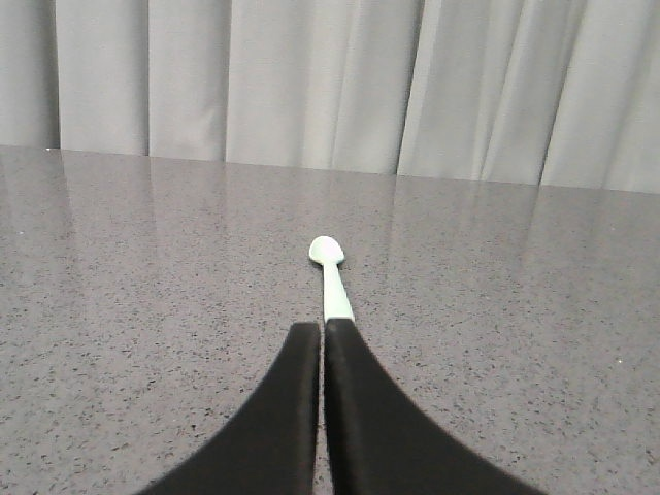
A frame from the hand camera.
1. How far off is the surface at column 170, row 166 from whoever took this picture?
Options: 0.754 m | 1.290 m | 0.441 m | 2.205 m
0.754 m
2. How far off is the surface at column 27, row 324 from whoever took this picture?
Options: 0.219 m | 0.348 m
0.348 m
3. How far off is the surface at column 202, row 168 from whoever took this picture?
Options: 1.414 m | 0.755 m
0.755 m
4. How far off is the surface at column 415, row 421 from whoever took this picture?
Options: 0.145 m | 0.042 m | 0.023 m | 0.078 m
0.078 m
